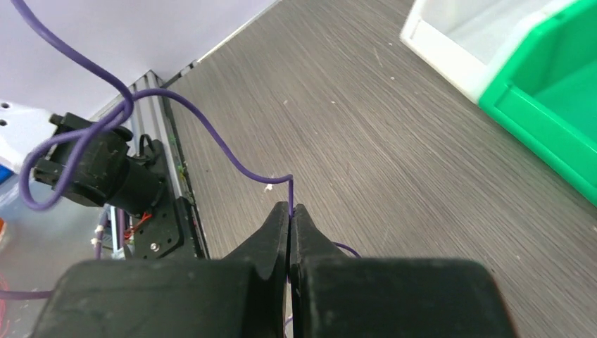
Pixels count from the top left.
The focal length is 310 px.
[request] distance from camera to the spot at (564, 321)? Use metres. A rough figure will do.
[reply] 0.20 m
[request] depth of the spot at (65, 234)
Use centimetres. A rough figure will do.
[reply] 49 cm
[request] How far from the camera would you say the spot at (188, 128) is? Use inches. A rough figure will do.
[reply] 19 in
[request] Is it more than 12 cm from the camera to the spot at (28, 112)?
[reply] yes
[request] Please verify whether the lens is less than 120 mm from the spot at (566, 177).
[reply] no
